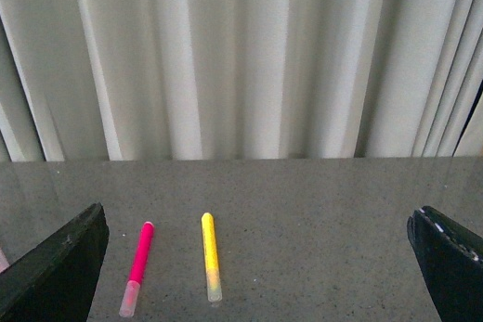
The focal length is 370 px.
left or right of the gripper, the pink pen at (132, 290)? left
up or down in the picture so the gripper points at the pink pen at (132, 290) down
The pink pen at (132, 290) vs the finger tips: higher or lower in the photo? lower
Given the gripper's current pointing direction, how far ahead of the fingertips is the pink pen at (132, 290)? about 7.6in
